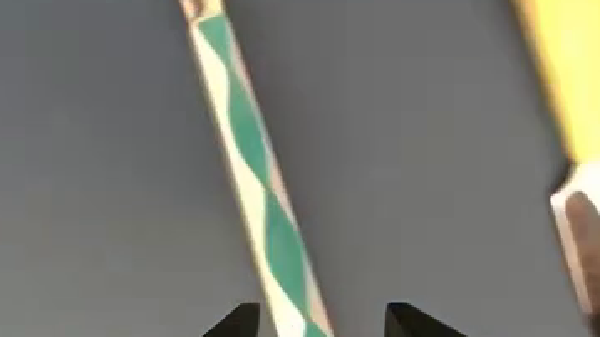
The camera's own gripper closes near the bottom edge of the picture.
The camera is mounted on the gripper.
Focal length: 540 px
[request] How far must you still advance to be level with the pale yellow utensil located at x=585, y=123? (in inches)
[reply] 1.0 in.
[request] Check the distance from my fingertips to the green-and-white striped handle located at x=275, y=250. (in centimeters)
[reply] 2.6 cm.
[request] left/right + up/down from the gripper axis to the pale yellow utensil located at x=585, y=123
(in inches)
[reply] 2.4 in to the right / 1.4 in up.
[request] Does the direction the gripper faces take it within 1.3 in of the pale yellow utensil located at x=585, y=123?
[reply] No.
